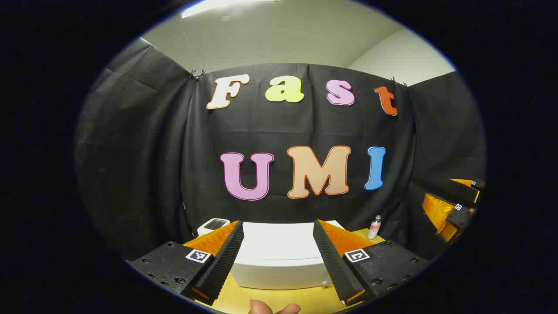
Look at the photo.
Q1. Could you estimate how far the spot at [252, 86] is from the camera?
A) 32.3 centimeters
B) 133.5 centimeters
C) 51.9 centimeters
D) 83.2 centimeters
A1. D

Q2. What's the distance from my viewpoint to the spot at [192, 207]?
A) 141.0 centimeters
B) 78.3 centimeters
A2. B

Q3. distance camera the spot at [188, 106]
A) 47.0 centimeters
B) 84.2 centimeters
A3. B

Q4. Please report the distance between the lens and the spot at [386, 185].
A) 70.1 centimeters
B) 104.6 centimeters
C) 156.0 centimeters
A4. A

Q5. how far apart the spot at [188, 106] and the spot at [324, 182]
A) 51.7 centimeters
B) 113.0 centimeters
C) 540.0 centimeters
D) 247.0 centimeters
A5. B

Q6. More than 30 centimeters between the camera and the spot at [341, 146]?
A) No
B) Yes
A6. B

